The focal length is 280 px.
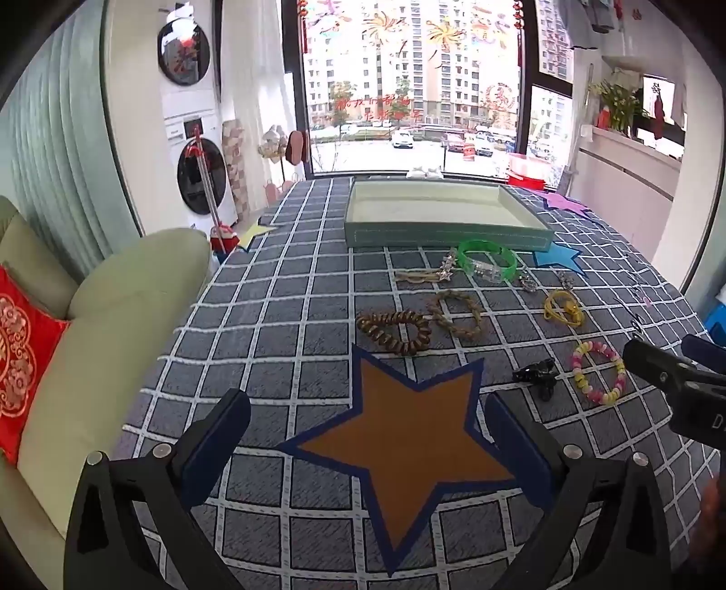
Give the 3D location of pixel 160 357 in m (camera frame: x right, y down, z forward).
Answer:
(-0.197, 0.045, 0.213)

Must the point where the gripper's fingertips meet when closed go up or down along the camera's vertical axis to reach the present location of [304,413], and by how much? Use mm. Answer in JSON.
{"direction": "down", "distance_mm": 36}

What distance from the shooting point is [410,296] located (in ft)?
0.88

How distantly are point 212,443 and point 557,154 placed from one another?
2713mm

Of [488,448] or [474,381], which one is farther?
[474,381]

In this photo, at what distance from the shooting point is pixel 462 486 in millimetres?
135

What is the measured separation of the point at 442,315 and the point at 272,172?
2.06m

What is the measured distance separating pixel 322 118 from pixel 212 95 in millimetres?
897

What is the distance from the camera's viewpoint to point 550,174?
169.5cm

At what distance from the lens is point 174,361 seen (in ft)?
0.69

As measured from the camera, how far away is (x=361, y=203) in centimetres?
46.0

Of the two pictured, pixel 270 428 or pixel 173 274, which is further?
pixel 173 274

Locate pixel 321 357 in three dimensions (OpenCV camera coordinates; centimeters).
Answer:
(-3.5, 3.7, 21.7)

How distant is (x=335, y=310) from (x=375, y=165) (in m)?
2.15

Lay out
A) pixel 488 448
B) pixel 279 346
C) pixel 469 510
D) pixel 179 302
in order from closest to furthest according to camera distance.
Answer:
pixel 469 510 < pixel 488 448 < pixel 279 346 < pixel 179 302

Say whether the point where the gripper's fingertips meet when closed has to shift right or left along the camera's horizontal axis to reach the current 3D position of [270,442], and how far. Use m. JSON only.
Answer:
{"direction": "left", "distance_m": 0.062}

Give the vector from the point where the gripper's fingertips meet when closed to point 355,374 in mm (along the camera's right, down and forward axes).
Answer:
(-8, 12, 73)

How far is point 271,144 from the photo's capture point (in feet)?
5.24

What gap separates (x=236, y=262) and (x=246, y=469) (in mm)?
273

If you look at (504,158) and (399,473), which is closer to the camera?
(399,473)

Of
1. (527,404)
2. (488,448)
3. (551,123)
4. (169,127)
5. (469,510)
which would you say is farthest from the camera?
(551,123)

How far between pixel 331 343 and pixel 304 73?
7.454 feet

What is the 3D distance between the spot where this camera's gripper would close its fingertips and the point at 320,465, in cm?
6.9

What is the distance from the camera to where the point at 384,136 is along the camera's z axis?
1884 mm

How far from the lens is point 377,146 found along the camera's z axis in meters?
1.95

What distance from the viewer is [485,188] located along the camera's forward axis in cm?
47.1

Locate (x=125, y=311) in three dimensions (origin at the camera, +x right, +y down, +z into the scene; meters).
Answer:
(-0.474, 0.001, 0.402)
